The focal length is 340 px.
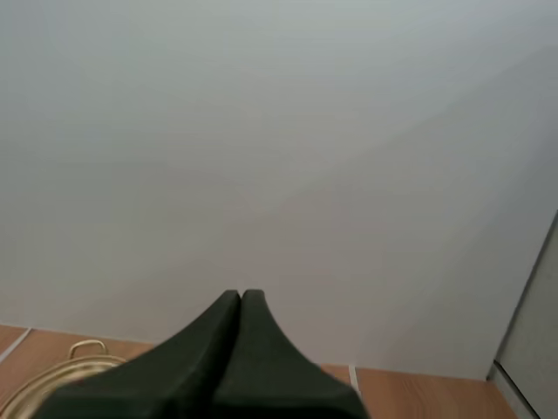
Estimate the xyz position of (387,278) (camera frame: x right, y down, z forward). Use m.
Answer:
(0.178, 0.110, 0.564)

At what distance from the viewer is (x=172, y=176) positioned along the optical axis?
513 millimetres

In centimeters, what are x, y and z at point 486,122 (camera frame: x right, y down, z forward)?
(28.8, -12.6, 46.9)

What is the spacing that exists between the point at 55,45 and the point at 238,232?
0.36m

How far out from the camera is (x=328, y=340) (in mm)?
616

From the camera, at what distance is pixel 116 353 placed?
0.60m

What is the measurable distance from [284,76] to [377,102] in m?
0.13

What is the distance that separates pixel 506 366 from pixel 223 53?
27.66 inches

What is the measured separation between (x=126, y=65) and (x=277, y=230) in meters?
0.32

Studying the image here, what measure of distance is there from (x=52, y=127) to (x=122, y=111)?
112mm

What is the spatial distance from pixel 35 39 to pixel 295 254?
475 mm

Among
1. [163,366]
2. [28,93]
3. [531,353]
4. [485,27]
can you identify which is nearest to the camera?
[163,366]

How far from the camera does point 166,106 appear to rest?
47.4 cm

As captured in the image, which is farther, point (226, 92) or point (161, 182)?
point (161, 182)

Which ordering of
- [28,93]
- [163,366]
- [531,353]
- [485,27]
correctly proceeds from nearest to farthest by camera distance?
[163,366]
[485,27]
[28,93]
[531,353]

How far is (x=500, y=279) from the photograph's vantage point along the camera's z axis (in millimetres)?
557

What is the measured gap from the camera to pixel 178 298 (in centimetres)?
59.7

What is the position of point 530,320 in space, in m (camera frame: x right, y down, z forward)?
(0.416, 0.180, 0.557)

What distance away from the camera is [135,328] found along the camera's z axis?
2.061 ft

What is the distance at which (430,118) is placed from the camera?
46.9 cm

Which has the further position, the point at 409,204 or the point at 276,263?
the point at 276,263

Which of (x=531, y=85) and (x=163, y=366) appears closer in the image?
(x=163, y=366)

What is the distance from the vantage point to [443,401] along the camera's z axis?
57.7 cm
